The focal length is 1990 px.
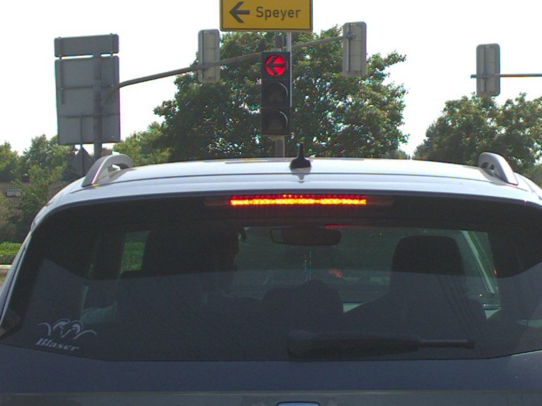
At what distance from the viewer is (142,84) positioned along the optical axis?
5195cm

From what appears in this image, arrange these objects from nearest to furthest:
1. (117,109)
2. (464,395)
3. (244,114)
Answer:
(464,395), (117,109), (244,114)

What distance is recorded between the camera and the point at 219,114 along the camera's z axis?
223 ft

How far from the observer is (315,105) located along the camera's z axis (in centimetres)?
7018

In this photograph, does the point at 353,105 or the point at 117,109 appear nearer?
the point at 117,109

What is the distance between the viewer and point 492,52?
2017 inches

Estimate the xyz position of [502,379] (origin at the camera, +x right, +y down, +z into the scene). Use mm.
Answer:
(461, 349, 3960)

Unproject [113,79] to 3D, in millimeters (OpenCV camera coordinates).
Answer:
(-4120, -3208, 52315)

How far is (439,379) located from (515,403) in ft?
0.54

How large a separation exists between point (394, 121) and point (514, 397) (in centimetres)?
6385

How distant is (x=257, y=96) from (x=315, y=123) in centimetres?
215

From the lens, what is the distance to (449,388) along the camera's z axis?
4017 mm

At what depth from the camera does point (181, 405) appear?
4.03m

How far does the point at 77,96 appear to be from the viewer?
53229 millimetres

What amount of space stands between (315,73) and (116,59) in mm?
16562

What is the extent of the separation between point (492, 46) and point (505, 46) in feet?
1.17

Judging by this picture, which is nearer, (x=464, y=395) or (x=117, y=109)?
(x=464, y=395)

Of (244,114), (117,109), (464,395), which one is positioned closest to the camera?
(464,395)

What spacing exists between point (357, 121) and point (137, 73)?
17.7 metres

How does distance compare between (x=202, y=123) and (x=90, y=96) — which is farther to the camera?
(x=202, y=123)

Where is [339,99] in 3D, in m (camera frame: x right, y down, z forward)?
(2.35, -3.52, 68.03)

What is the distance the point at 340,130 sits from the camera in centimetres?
7020

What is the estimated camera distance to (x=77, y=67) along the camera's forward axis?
53.2 metres
